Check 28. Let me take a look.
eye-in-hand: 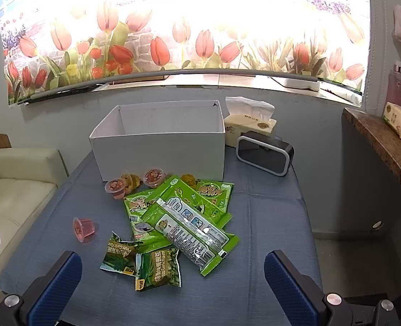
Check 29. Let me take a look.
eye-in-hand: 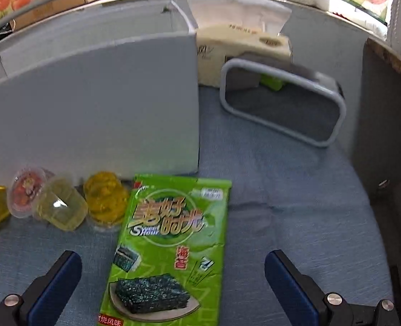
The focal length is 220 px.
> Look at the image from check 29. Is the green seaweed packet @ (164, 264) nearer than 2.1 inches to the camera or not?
Nope.
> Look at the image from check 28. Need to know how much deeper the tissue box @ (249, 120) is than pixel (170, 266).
11.2 inches.
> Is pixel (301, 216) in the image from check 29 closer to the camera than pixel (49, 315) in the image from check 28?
Nope.
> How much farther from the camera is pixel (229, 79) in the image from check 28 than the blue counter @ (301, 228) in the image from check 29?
24.6 inches.
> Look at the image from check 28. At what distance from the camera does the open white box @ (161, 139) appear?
17.1 inches.
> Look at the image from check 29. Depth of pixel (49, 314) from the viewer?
2.2 inches.
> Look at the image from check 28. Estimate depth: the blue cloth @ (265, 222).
15.5 inches.
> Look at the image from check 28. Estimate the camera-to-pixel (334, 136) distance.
29.0 inches.
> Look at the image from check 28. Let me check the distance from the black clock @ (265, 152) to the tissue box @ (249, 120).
4.6 inches.
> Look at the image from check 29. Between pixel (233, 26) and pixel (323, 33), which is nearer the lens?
Pixel (233, 26).
